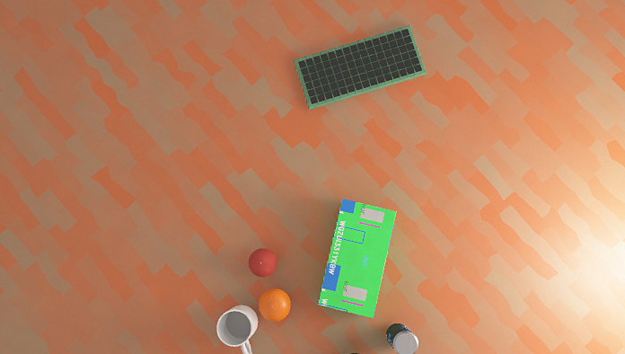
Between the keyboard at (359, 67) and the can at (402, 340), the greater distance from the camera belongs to the keyboard.
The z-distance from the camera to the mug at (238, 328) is 4 feet.
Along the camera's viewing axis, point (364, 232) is 4 feet out.
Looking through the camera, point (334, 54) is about 4 feet away.
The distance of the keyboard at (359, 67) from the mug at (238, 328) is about 2 feet.
